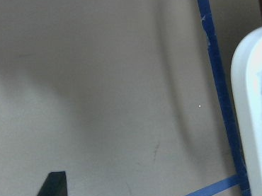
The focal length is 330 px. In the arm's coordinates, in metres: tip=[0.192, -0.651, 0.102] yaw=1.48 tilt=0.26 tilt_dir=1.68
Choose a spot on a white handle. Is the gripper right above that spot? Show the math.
White handle: at (258, 115)
Spot straight below the gripper: (123, 123)
Gap right in the image ≈ 0.032 m
Gap up in the image ≈ 0.035 m
Image right, in the arm's axes = (cos(yaw), sin(yaw)) = (cos(1.48), sin(1.48)) = (0.091, 0.996)
Image up, in the arm's axes = (-sin(yaw), cos(yaw)) = (-0.996, 0.091)
Move = gap right * image right + gap up * image up = 0.032 * (0.091, 0.996) + 0.035 * (-0.996, 0.091) = (-0.032, 0.035) m
Goal = tip + move = (0.192, -0.651) + (-0.032, 0.035) = (0.160, -0.616) m
Distance to move = sqrt((-0.032)^2 + 0.035^2) = 0.047 m
Lined up (within 0.02 m)? 0.047 >= 0.02, so no
